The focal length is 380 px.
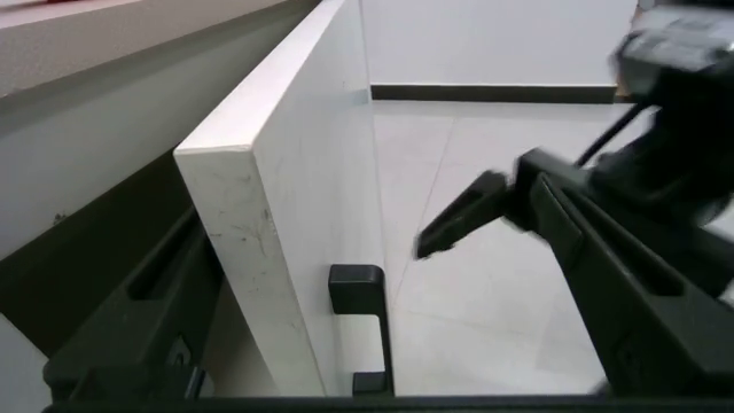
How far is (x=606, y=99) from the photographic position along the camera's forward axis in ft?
4.868

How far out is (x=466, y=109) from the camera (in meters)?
1.557

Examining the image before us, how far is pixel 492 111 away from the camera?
1.529m

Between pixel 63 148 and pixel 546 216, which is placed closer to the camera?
pixel 546 216

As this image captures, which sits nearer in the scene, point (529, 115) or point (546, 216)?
point (546, 216)

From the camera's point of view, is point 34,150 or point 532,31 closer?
point 34,150

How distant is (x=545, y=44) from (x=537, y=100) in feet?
0.716

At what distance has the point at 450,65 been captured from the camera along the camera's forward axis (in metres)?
1.554

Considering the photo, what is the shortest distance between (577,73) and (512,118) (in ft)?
1.025

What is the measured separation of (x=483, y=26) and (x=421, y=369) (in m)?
1.333

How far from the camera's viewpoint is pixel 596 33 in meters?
1.373

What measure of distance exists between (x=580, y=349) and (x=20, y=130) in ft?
2.669

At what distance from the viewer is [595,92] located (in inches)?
58.29

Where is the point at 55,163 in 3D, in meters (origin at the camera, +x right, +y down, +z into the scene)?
(-0.143, -0.022, 0.172)

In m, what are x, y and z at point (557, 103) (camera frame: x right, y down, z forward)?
(0.802, -0.441, 1.542)

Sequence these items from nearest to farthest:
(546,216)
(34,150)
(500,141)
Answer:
(546,216) → (34,150) → (500,141)

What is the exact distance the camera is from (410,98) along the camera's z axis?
5.355 feet

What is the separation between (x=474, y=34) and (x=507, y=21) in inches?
5.09

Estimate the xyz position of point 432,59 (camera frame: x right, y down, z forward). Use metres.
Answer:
(0.278, -0.616, 1.524)

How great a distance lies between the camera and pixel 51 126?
16.5 cm

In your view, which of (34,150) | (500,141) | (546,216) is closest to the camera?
(546,216)

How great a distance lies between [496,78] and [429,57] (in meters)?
0.297

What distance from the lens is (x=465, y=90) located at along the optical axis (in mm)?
1610
